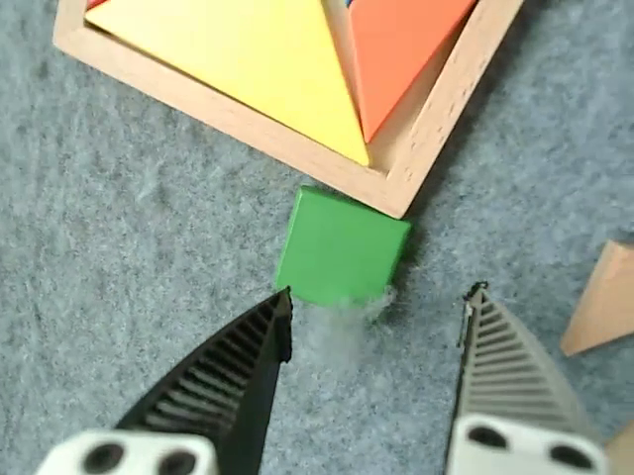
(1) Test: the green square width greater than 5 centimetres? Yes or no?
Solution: No
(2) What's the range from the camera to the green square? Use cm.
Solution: 13.3
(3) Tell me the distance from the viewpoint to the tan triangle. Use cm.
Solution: 12.0
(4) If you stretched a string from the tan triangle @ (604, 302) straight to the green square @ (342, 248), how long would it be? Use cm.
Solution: 7.2
